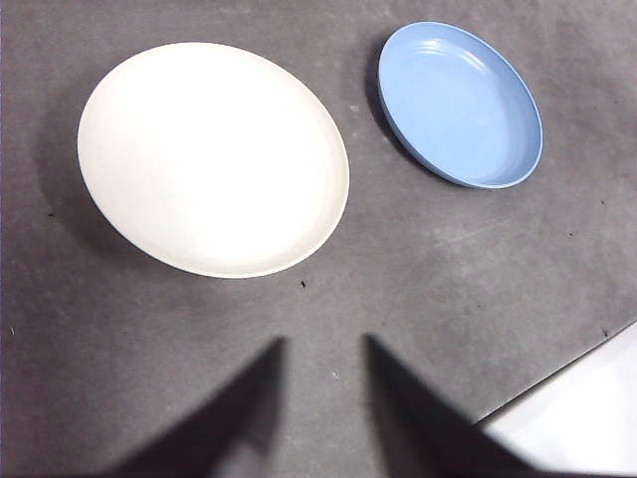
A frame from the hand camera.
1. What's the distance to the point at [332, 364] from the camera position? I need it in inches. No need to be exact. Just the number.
13
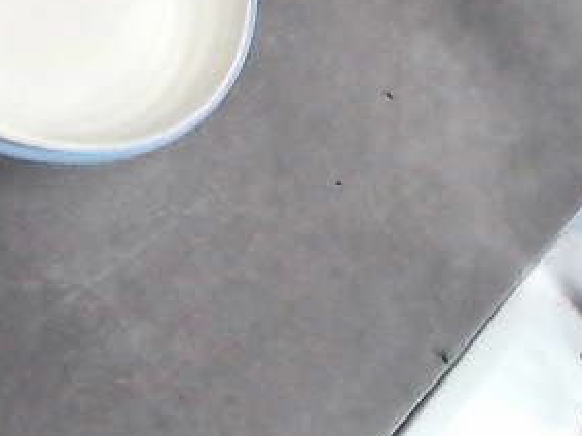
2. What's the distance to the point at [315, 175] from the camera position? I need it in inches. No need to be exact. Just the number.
20
